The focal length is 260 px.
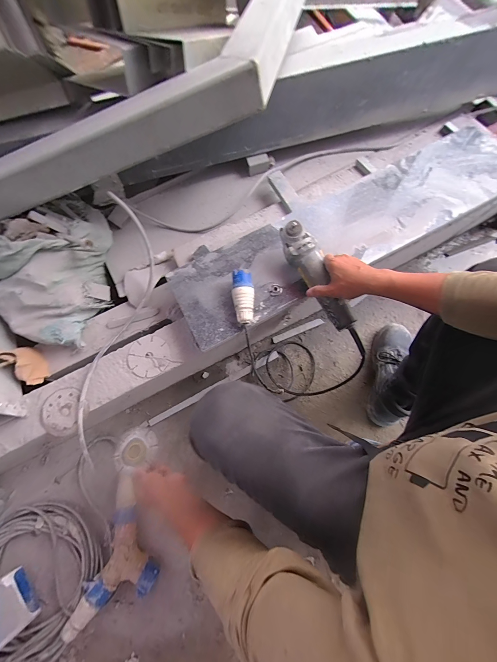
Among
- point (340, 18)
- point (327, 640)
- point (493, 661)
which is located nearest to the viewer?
point (493, 661)

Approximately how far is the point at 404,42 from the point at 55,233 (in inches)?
38.50

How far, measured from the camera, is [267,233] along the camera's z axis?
2.143 ft

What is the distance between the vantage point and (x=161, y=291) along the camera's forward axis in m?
0.72

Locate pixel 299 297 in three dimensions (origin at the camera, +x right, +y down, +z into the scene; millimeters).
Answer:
(117, -76, 593)

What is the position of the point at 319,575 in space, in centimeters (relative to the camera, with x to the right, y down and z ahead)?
(8.3, 28.5, 30.1)

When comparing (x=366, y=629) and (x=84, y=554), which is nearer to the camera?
(x=366, y=629)

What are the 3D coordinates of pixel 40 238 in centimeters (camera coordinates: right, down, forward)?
(-48.6, -21.6, 60.4)

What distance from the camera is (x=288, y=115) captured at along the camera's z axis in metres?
0.66

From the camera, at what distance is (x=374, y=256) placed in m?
0.63

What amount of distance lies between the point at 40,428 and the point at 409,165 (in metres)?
1.12

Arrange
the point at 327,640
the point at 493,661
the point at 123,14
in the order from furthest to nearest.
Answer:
the point at 123,14, the point at 327,640, the point at 493,661

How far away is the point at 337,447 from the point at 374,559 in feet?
0.54

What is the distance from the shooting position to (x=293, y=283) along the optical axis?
0.60 m

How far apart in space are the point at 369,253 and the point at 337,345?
31.2 cm

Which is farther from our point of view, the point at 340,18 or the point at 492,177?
the point at 340,18

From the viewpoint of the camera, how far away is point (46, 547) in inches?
27.41

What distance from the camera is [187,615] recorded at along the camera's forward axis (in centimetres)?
66.6

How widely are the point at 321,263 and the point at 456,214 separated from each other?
1.276ft

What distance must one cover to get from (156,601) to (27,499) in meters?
0.45

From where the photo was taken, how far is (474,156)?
26.65 inches

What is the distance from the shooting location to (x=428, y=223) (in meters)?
0.63

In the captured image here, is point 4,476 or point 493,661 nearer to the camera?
point 493,661
